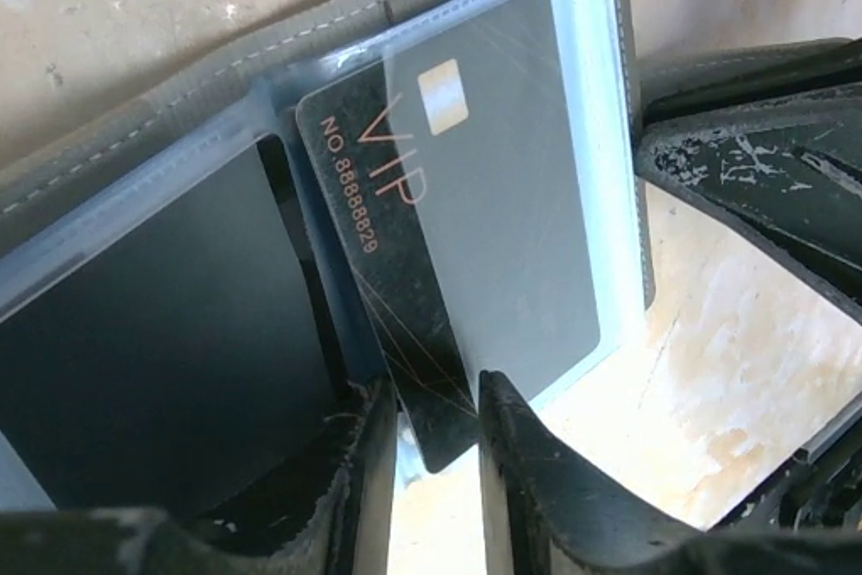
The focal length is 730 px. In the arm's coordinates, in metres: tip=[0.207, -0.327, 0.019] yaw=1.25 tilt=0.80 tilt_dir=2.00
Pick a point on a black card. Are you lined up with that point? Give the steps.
Black card: pixel (440, 131)
Spot straight below the gripper: (434, 387)
Error right in the picture ~ -0.002 m
Error up in the picture ~ 0.052 m
Picture right, in the arm's axes = (cos(yaw), sin(yaw)) = (cos(1.25), sin(1.25)) = (0.315, 0.949)
Picture up, in the arm's axes = (-sin(yaw), cos(yaw)) = (-0.949, 0.315)
Move = error right * picture right + error up * picture up = -0.002 * (0.315, 0.949) + 0.052 * (-0.949, 0.315) = (-0.050, 0.014) m
New position = tip + move = (0.207, -0.327) + (-0.050, 0.014) = (0.157, -0.313) m
Distance to move = sqrt((-0.050)**2 + 0.014**2) = 0.052 m
Lined up (within 0.02 m)? 0.052 >= 0.02, so no
